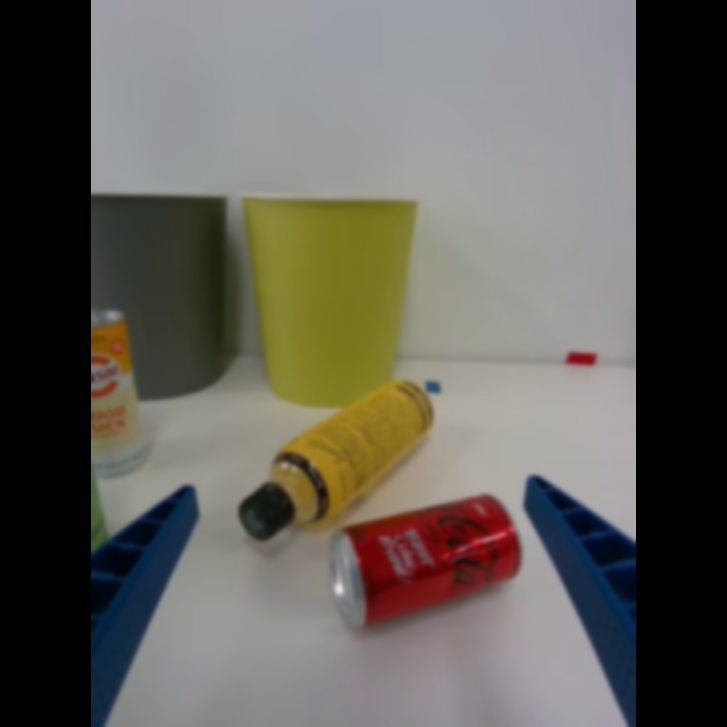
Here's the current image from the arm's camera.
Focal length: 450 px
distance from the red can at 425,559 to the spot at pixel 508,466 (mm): 198
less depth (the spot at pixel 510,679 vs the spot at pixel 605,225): spot at pixel 510,679
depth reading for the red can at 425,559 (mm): 240
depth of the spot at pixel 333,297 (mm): 462
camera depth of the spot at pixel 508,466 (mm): 410
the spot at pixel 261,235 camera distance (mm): 455
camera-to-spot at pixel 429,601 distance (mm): 244
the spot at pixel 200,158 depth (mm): 574
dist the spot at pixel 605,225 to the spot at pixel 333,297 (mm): 401
